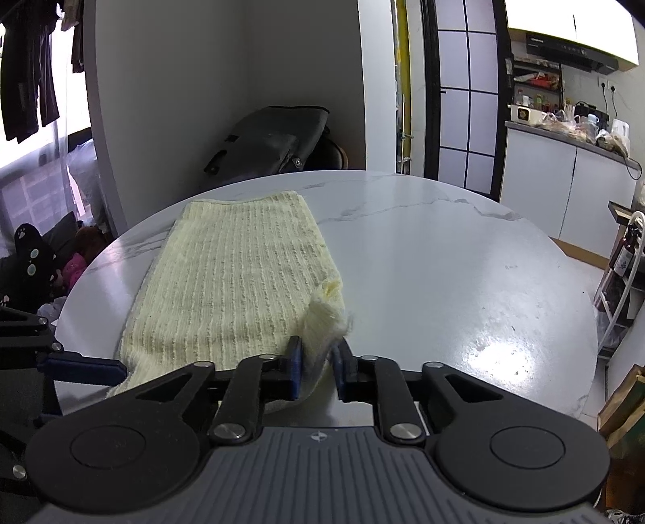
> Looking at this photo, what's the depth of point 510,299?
0.205 meters.
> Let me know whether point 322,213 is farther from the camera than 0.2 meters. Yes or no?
Yes.
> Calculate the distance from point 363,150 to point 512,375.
0.878 meters.
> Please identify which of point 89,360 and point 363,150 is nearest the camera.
Point 89,360.
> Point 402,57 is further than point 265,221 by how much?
1.572 meters.
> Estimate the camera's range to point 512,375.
0.146 meters.
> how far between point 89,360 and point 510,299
0.301 meters.
